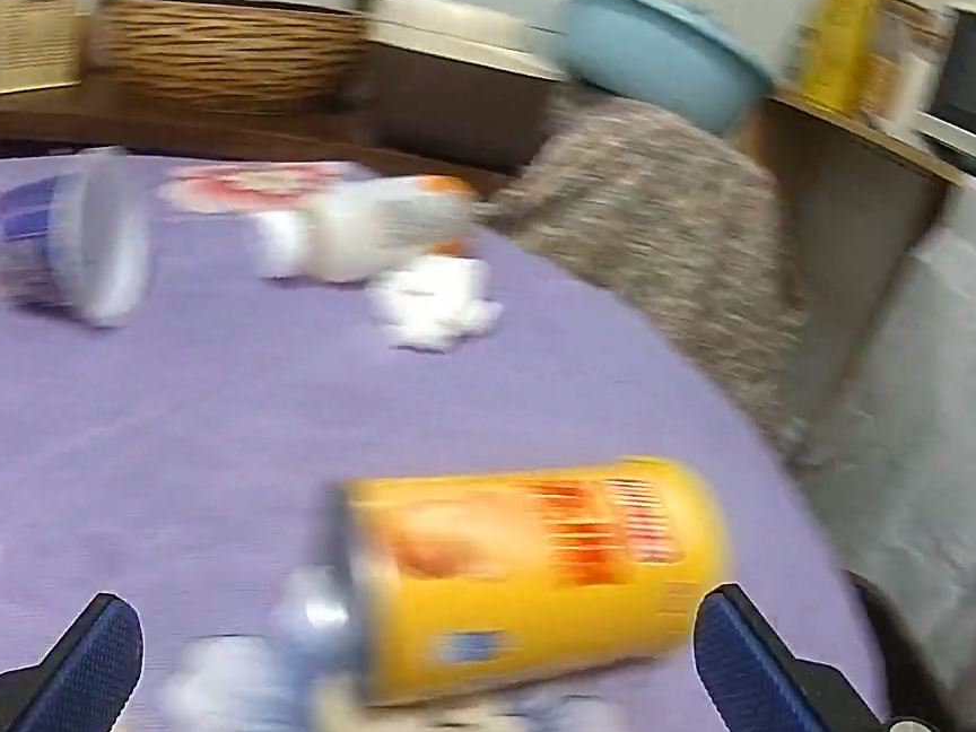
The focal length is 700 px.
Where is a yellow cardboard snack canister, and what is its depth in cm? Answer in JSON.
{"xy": [500, 576], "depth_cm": 17.1}
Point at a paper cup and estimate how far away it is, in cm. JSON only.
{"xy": [61, 240], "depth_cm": 28.1}
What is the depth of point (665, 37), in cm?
75.2
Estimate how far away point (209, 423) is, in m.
0.288
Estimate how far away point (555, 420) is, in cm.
34.3
